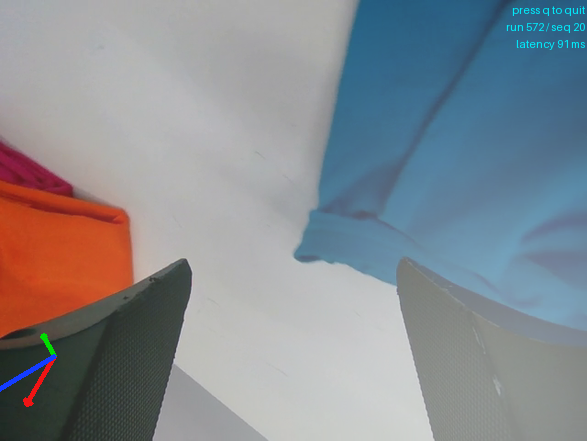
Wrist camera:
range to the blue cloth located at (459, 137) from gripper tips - 11.7 cm
